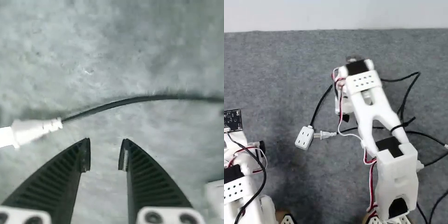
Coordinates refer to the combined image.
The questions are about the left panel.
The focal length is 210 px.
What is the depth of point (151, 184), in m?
0.092
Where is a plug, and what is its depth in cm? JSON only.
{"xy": [31, 131], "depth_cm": 16.4}
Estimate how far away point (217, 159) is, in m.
0.196
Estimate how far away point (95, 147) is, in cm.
18.8
